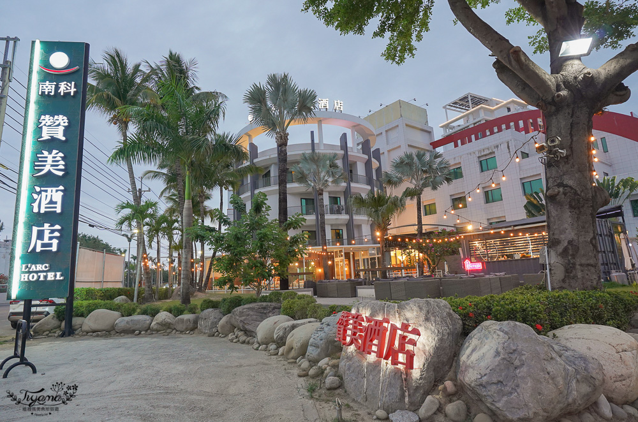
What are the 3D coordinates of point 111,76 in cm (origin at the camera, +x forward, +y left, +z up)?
(1689, 1006, 656)

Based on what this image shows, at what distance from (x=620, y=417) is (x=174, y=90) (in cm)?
1463

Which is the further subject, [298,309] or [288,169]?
[288,169]

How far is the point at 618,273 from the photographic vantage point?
12703mm

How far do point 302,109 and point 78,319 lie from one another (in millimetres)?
11076

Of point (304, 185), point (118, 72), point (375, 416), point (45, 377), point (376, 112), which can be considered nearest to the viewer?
point (375, 416)

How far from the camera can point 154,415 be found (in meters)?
4.13

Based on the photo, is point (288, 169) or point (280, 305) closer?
point (280, 305)

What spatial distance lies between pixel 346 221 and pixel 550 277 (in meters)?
22.4

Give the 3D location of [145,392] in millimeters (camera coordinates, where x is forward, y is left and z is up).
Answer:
(4945, 2466, -2593)

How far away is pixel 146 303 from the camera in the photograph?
17.1 m

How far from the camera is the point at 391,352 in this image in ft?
14.0

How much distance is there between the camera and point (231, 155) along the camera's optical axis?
1419cm

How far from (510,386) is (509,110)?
51.5 metres

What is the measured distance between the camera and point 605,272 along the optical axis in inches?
553

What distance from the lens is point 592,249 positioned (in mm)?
5723

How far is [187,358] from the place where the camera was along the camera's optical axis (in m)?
7.00

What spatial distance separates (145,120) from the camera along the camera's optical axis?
41.6 ft

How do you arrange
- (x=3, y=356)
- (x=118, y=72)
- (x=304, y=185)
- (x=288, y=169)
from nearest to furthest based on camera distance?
(x=3, y=356) < (x=118, y=72) < (x=304, y=185) < (x=288, y=169)

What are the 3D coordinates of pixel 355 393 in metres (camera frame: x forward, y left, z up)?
(4.44, -0.46, -2.33)

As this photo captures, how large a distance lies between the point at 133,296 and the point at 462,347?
759 inches

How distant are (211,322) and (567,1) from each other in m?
11.0

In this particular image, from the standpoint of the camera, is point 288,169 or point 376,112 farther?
point 376,112
